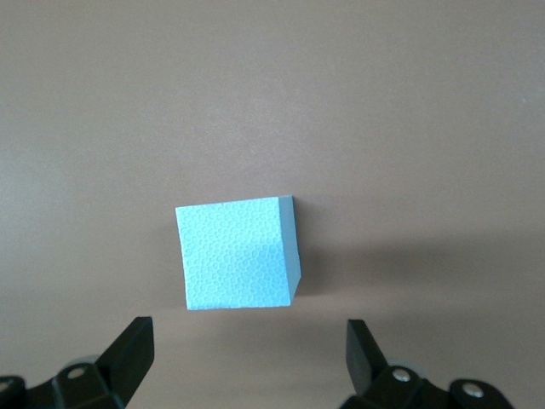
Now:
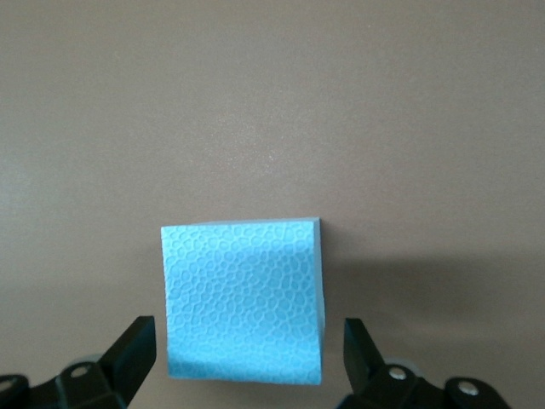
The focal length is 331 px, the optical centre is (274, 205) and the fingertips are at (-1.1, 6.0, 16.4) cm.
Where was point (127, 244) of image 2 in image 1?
[147, 225]
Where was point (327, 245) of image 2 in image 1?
[299, 216]
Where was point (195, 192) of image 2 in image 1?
[196, 182]
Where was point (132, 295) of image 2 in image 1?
[154, 264]
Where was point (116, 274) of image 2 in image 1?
[140, 249]
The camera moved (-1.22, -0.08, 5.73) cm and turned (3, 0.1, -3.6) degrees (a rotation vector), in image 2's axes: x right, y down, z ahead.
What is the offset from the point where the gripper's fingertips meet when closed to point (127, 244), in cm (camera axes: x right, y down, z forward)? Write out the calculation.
Match in image 1: (147, 225)
Lens distortion: small
With the camera's turn undone = (147, 225) rotated by (-3, -0.1, 3.6) degrees = (144, 234)
Shift in x = 144 - 127 = 17 px
Pixels from centre = 144 - 274 = -130 px
Depth = (focal length * move right - pixels from centre * move ahead) / shift = (331 * (-1.22) - (-130) * 5.73) / 17 = (-403.82 - (-744.9)) / 17 = 341.08 / 17 = 20.1 cm
Right of the camera = (x - centre x) * depth / focal length = (127 - 274) * 20.1 / 331 = -8.9 cm
Down from the camera = (y - centre y) * depth / focal length = (244 - 205) * 20.1 / 331 = 2.4 cm
From the fingertips = (right, down, depth) - fingertips = (-8.9, 2.4, 20.1) - (-1.1, 6.0, 16.4) = (-7.8, -3.6, 3.7) cm
Is that point where the fingertips would close? no
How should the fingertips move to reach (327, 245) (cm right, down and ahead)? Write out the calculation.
Match in image 1: (299, 216)
Lens distortion: small
With the camera's turn undone = (299, 216) rotated by (-3, -0.1, 3.6) degrees = (297, 235)
Shift in x = 297 - 327 = -30 px
Pixels from centre = 297 - 274 = 23 px
Depth = (focal length * move right - pixels from centre * move ahead) / shift = (331 * (-1.22) - 23 * 5.73) / (-30) = (-403.82 - 131.79) / (-30) = -535.61 / (-30) = 17.9 cm
Right of the camera = (x - centre x) * depth / focal length = (327 - 274) * 17.9 / 331 = 2.9 cm
Down from the camera = (y - centre y) * depth / focal length = (245 - 205) * 17.9 / 331 = 2.2 cm
From the fingertips = (right, down, depth) - fingertips = (2.9, 2.2, 17.9) - (-1.1, 6.0, 16.4) = (4.0, -3.8, 1.5) cm
Is that point where the fingertips would close? no
